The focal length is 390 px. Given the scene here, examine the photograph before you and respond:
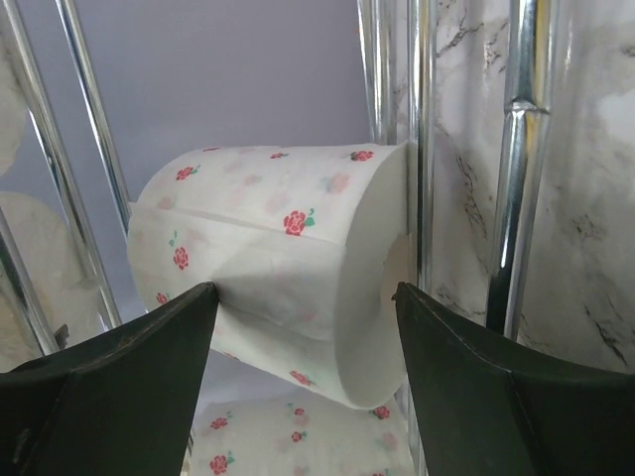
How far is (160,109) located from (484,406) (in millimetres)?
299

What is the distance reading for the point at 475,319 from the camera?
175 mm

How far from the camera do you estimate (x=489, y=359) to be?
0.076 m

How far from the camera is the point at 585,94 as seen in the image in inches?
3.83

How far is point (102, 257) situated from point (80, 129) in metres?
0.101

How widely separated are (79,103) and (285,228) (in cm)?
23.9

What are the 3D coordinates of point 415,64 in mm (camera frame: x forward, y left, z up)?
(139, -34, 64)

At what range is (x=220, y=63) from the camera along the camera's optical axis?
0.287 m

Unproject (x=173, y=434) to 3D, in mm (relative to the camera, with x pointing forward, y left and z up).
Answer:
(106, 40, -53)

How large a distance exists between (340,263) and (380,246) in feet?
0.090

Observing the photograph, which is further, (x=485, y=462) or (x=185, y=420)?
(x=185, y=420)

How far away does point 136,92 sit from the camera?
0.287 m

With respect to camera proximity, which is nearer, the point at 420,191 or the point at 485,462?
the point at 485,462

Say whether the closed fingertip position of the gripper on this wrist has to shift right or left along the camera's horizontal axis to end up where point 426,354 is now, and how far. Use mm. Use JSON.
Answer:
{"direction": "right", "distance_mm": 36}

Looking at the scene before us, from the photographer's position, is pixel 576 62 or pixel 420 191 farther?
pixel 420 191

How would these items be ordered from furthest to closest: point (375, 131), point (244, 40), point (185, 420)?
1. point (244, 40)
2. point (375, 131)
3. point (185, 420)

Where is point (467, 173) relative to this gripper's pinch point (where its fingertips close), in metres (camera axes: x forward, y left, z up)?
(0.017, -0.070, 0.049)

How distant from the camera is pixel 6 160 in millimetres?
163

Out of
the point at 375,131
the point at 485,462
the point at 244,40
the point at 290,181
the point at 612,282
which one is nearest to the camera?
the point at 485,462

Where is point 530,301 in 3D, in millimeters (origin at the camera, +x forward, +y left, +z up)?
(131, -71, -20)

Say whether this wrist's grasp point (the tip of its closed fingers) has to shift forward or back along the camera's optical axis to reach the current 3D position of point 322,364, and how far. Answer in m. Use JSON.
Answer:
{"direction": "back", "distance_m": 0.019}

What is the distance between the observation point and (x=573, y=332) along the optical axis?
111 millimetres

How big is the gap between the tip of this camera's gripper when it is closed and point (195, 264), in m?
0.043

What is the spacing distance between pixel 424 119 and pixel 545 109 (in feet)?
0.175

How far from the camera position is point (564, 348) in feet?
0.382

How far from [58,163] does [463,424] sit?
20.8 cm

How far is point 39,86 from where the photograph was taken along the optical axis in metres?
0.179
